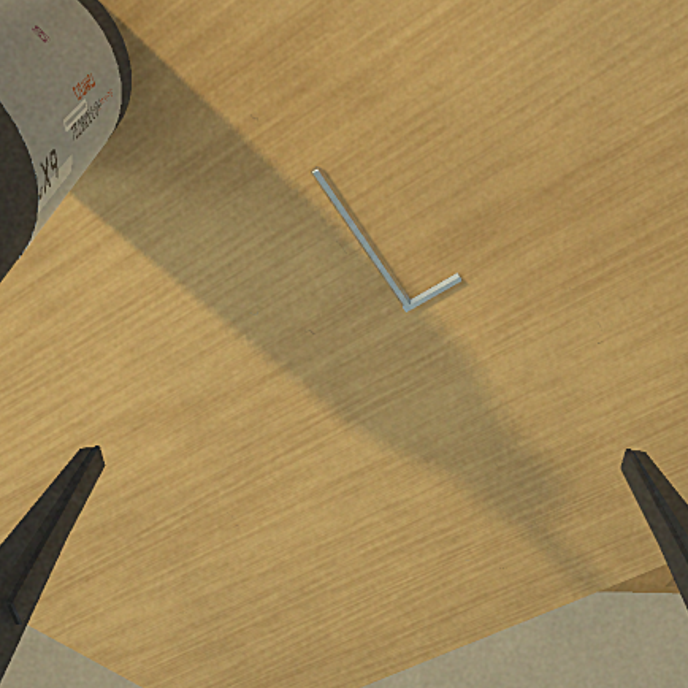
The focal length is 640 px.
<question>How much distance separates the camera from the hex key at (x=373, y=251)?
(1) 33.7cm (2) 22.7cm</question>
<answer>2</answer>
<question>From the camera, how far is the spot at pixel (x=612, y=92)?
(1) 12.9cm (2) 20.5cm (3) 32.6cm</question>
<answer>2</answer>
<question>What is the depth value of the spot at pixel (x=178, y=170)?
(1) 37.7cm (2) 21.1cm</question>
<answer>2</answer>
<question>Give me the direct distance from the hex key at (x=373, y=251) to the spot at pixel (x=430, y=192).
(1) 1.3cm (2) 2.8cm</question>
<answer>2</answer>
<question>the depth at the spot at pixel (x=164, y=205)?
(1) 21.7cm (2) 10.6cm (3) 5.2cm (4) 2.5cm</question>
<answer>1</answer>
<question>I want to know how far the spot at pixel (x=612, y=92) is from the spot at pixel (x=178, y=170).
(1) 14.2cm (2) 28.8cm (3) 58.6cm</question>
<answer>1</answer>
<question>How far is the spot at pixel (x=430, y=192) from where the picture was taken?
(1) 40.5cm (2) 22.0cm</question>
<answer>2</answer>
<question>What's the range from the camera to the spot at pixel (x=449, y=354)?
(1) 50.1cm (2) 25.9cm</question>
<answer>2</answer>
